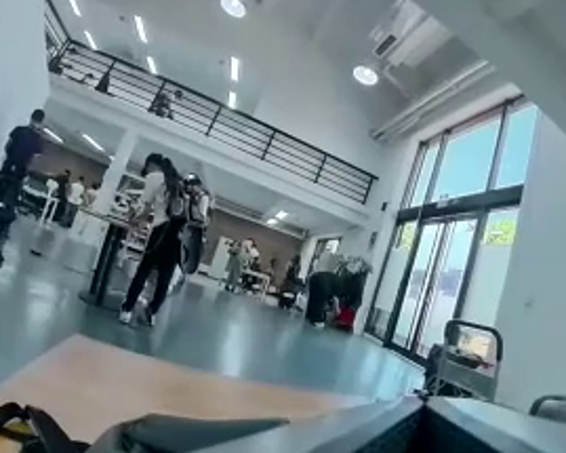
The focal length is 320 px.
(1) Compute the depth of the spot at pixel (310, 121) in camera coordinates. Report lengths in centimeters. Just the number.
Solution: 691.8
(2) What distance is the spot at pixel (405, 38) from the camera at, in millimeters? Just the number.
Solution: 4546
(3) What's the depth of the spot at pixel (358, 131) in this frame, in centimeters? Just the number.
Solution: 697.0
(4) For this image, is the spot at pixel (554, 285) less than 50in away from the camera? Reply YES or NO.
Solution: NO.
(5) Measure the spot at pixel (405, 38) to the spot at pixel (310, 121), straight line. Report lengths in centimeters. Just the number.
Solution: 281.4
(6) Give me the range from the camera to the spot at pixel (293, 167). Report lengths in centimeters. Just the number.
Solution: 692.2
